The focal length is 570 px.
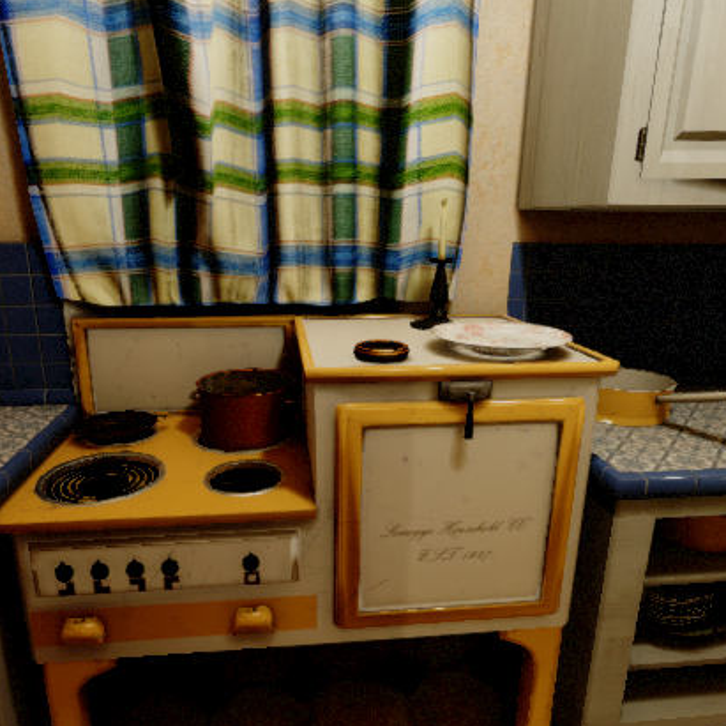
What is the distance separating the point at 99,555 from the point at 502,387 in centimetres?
85

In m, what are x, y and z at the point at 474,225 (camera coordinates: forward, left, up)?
(1.68, -0.32, 0.40)

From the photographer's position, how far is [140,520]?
1.05 metres

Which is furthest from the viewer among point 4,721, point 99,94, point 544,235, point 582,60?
point 544,235

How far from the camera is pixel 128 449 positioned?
1366mm

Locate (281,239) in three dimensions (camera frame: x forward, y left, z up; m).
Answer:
(1.53, 0.22, 0.33)

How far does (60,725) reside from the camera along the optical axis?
3.84 ft

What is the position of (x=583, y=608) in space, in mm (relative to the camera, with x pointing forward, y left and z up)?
(1363, -526, -591)

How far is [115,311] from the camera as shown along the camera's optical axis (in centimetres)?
162

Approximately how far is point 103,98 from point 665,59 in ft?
4.20

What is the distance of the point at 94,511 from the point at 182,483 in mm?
187

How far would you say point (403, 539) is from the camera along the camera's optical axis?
1.16 m

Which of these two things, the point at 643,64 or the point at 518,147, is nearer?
the point at 643,64

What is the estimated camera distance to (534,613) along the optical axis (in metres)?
1.25

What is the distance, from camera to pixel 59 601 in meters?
1.09

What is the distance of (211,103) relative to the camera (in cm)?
137

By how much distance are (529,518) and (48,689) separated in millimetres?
1080

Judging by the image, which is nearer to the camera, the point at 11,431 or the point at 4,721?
the point at 4,721

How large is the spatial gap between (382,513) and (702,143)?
39.7 inches

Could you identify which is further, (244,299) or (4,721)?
(244,299)

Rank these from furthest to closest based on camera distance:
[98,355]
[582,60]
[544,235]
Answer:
[544,235]
[98,355]
[582,60]

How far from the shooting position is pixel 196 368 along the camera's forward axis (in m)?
1.60

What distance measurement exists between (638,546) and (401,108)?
1.19 meters
